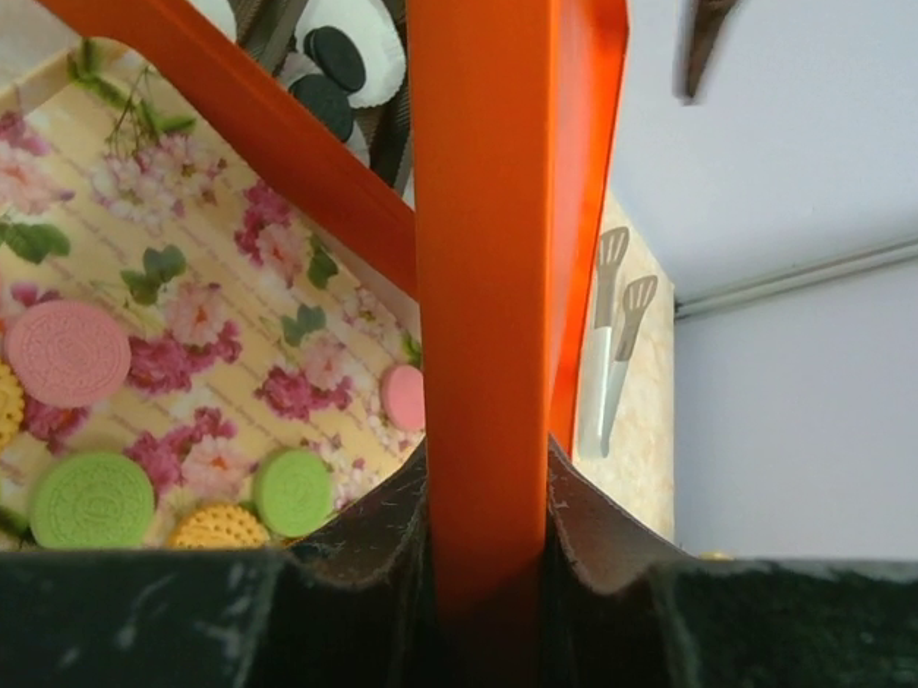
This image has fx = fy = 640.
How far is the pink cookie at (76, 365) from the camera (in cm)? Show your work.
Real size ≈ 4.4 cm
Endpoints: (41, 304), (97, 400)
Size in the image = √((97 − 41)² + (400 − 304)²) = 111 px
Depth = focal length × real size ÷ size in the image = 640 × 4.4 ÷ 111 = 25.4 cm
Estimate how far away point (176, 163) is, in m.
0.32
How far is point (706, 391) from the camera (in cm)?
92.5
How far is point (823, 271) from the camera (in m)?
0.91
